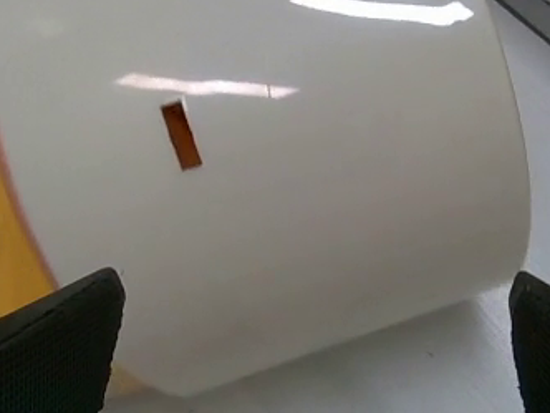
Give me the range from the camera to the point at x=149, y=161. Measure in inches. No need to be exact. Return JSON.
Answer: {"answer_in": 8}
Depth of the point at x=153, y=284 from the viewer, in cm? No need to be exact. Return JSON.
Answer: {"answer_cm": 23}
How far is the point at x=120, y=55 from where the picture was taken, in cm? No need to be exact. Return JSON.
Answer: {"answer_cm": 22}
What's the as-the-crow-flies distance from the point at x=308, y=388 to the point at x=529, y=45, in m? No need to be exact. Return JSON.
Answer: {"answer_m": 0.29}
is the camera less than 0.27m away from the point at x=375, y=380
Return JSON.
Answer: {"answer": false}
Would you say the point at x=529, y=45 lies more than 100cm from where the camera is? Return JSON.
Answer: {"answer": false}
